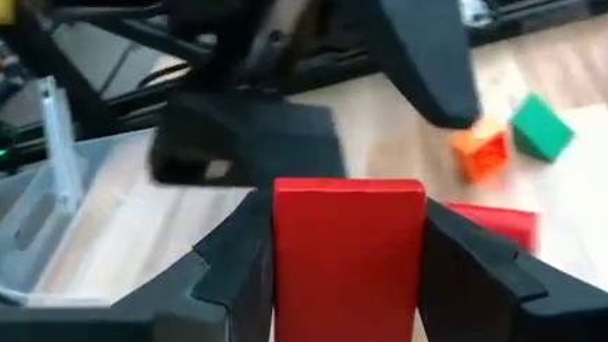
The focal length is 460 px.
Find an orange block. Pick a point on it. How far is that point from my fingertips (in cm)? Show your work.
Where the fingertips would meet: at (343, 210), depth: about 10.9 cm
Orange block: at (479, 144), depth: about 31.5 cm
Ahead = object depth - fingertip depth = 31.5 - 10.9 = 20.6 cm
Right of the fingertips: about 11.3 cm
Down from the fingertips: about -1.0 cm
Straight-line distance = sqrt(ahead^2 + right^2 + down^2) = sqrt(20.6^2 + 11.3^2 + (-1.0)^2) = 23.5 cm
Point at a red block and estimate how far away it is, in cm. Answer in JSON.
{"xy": [346, 222], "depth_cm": 8.9}
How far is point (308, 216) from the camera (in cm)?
9.0
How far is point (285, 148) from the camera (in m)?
0.144
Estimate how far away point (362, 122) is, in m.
0.418
